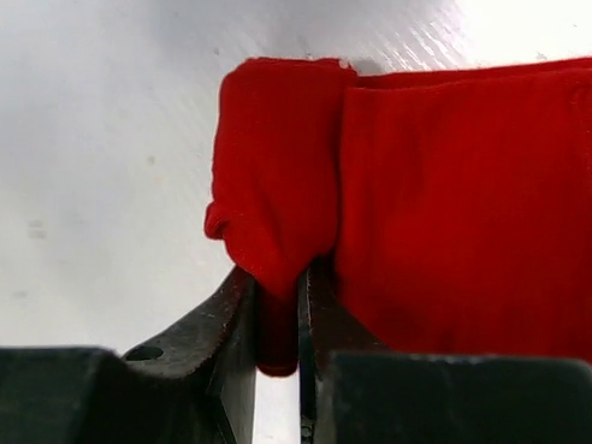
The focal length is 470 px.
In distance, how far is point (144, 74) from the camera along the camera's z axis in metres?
0.178

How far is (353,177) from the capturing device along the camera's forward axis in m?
0.126

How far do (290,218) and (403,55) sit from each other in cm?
5.7

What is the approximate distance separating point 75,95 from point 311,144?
0.126 metres

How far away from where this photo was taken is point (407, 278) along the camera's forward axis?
0.128 meters

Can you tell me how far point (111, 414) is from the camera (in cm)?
4.1

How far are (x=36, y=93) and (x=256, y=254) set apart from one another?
152mm

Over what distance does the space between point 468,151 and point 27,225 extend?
0.686ft

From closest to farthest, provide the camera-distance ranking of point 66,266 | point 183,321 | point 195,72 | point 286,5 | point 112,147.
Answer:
point 183,321, point 286,5, point 195,72, point 112,147, point 66,266

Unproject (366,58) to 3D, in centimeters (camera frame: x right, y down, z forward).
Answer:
(2.1, -4.8, 13.8)

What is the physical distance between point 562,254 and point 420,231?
1.34 inches

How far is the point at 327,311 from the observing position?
0.098m

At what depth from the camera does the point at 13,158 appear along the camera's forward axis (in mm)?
226

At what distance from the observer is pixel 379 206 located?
0.415ft

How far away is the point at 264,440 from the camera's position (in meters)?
0.184

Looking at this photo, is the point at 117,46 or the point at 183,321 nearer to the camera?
the point at 183,321

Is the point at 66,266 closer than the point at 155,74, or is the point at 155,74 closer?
the point at 155,74

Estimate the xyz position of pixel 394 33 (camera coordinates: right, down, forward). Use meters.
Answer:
(0.028, -0.054, 0.133)

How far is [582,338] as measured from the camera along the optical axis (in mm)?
116

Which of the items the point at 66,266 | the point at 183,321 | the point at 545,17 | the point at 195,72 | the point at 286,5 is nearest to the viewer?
the point at 183,321

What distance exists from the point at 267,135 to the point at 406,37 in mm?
49

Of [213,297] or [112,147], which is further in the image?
[112,147]

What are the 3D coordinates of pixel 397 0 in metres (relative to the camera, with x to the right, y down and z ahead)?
(0.029, -0.062, 0.131)
